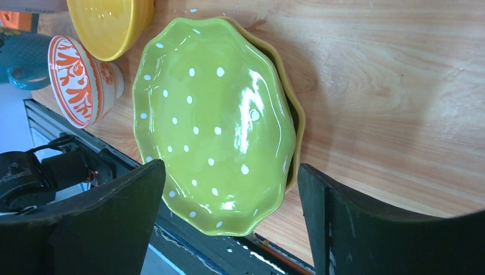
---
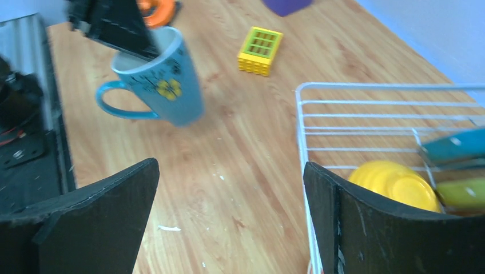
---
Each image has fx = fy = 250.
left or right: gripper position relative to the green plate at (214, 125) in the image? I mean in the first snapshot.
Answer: right
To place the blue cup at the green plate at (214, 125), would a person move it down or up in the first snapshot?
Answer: down
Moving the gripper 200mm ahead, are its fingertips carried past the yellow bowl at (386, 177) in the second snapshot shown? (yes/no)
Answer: yes
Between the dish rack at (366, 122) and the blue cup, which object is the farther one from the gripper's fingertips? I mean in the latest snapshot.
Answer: the dish rack
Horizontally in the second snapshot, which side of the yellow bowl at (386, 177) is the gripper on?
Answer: left
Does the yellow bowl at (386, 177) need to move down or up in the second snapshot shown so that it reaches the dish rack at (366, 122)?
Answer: up
